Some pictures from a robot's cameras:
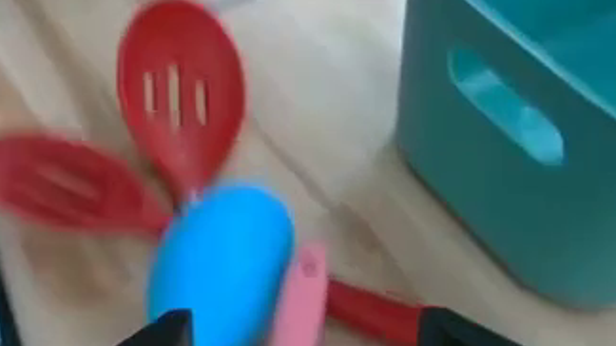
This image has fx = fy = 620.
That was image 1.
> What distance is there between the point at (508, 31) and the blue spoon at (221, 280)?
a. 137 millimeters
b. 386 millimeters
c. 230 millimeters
a
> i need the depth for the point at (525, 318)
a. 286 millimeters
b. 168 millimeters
a
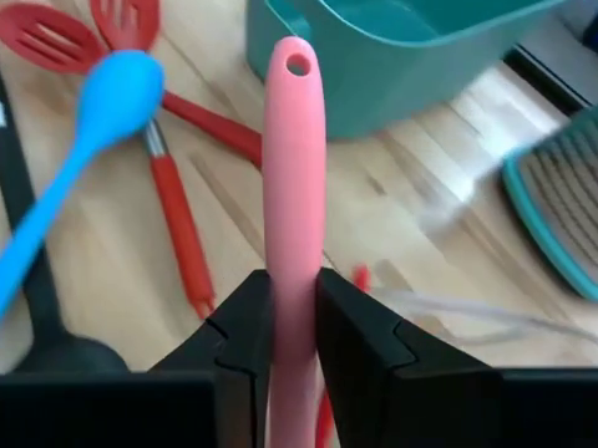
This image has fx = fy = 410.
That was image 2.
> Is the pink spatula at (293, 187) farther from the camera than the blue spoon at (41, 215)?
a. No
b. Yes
a
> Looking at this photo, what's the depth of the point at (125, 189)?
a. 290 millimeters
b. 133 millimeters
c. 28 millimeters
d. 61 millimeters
a
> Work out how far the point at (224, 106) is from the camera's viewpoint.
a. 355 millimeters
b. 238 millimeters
a
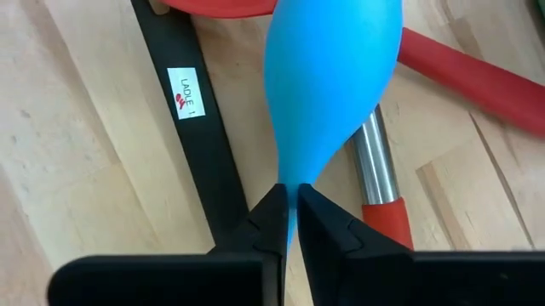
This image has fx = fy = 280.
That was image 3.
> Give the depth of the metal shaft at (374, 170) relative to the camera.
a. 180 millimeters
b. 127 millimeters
b
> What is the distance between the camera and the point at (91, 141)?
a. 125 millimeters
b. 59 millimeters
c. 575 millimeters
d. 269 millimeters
a
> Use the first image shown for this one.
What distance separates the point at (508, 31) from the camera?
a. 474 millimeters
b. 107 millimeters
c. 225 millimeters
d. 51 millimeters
c
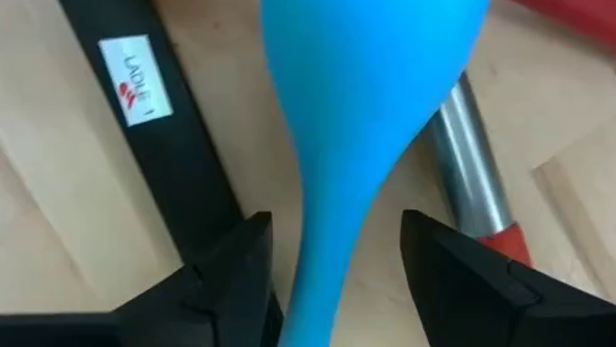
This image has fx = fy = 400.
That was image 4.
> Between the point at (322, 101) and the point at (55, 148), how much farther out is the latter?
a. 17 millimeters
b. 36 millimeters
b
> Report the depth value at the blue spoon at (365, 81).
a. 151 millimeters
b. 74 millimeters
b
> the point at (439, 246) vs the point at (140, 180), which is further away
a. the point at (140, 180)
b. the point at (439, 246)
a
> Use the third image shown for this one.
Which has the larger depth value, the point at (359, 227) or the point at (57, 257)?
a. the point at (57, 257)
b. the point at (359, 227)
a
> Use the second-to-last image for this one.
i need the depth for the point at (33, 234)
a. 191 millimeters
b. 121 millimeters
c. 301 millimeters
b
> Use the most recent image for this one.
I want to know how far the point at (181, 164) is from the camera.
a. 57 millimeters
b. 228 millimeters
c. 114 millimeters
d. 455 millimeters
c
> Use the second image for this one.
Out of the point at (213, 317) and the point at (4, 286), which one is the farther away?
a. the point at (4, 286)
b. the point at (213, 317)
a
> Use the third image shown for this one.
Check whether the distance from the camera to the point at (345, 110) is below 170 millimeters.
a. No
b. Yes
b
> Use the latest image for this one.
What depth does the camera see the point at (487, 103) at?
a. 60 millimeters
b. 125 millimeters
b
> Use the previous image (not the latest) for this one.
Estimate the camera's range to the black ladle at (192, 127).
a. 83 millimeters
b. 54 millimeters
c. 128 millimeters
c
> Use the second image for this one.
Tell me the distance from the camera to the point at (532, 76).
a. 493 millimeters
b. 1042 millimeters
a
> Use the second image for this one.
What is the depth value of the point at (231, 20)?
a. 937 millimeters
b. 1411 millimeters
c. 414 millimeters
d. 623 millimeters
c
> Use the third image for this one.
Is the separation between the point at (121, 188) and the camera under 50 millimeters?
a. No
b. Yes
a
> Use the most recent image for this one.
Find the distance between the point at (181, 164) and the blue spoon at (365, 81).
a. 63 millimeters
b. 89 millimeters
a
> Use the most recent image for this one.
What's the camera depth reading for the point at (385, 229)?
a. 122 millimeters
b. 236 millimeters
a
